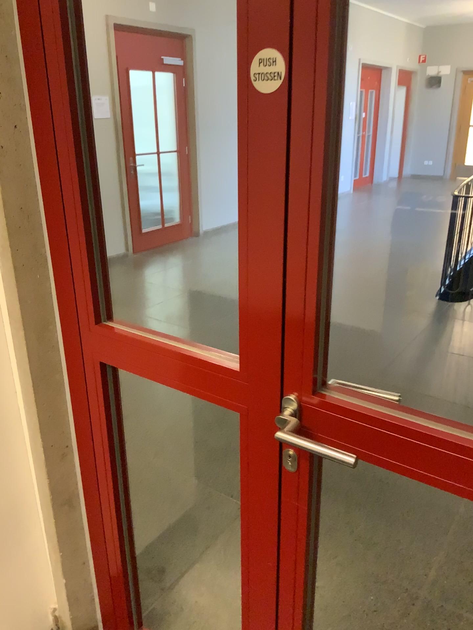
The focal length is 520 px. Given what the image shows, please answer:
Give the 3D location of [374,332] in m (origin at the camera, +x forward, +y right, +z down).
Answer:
(3.93, 1.04, 0.18)

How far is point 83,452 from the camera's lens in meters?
1.39

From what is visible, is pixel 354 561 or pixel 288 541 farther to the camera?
pixel 354 561

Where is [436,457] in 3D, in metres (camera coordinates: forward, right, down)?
(0.79, 0.30, 0.22)

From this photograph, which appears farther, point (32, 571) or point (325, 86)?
point (32, 571)

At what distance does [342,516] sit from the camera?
2145 millimetres

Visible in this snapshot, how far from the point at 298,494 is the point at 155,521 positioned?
4.08ft

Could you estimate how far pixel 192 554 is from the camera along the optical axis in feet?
6.49

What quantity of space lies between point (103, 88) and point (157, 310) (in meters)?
0.73

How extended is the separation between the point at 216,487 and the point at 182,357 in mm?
1443

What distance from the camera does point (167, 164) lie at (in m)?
1.70

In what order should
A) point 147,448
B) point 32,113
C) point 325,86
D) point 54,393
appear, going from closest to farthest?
point 325,86 < point 32,113 < point 54,393 < point 147,448

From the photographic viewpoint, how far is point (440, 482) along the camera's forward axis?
2.64 feet

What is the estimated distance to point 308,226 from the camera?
79cm

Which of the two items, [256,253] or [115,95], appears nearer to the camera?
[256,253]

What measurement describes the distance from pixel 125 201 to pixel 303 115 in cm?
96

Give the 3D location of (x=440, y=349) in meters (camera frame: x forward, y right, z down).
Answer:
(3.62, 1.42, 0.29)

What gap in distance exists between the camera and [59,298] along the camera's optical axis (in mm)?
1252

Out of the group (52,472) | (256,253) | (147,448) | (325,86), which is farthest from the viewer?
(147,448)

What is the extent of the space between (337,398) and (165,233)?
1.05 m

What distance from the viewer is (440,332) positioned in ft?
12.8

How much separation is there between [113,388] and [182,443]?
2.96 ft

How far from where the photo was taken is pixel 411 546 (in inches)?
78.9
